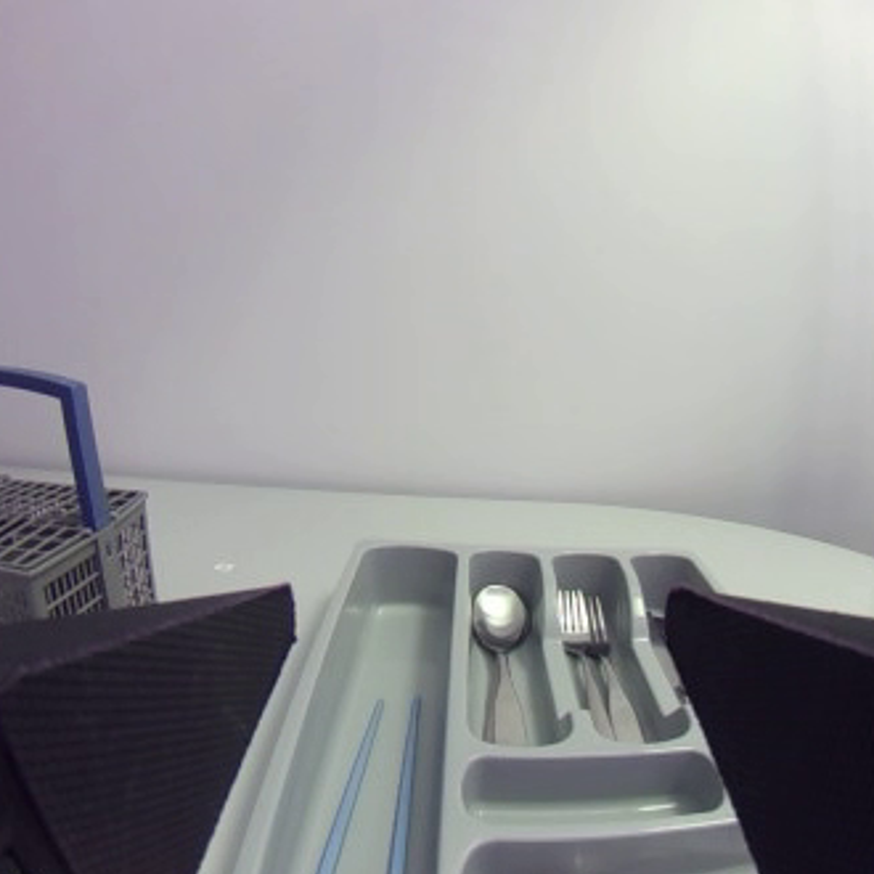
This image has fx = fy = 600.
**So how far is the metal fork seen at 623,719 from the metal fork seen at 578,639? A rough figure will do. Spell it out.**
Ten centimetres

